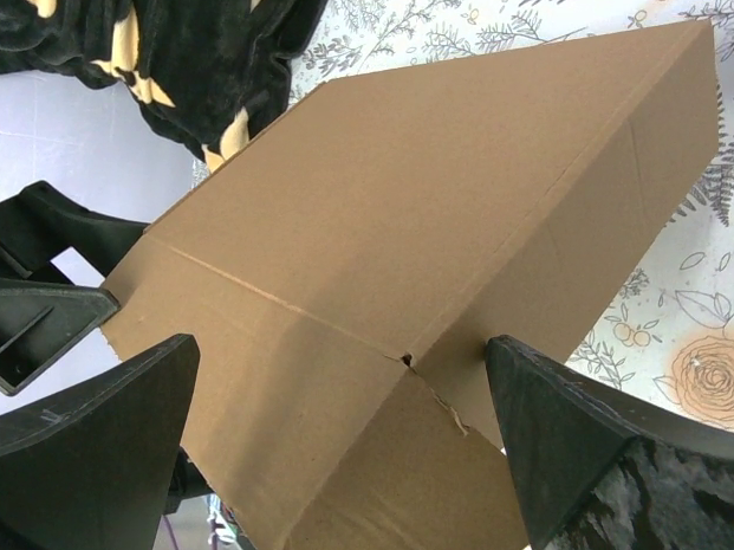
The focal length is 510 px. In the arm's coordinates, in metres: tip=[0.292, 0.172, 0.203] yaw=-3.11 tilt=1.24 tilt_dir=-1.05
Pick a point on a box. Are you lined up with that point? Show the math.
Box: pixel (434, 217)
Spot straight below the gripper: (356, 341)
Offset right in the image ≈ -0.001 m
Offset up in the image ≈ 0.043 m
Image right, in the arm's axes = (cos(yaw), sin(yaw)) = (cos(-3.11), sin(-3.11)) = (-1.000, -0.032)
Image up, in the arm's axes = (-sin(yaw), cos(yaw)) = (0.032, -1.000)
Move = offset right · image right + offset up · image up = -0.001 · (-1.000, -0.032) + 0.043 · (0.032, -1.000) = (0.002, -0.043) m
New position = tip + move = (0.292, 0.172) + (0.002, -0.043) = (0.294, 0.129) m
Distance to move = √(0.002² + (-0.043)²) = 0.043 m
Lined up (within 0.02 m)? 0.043 ≥ 0.02, so no
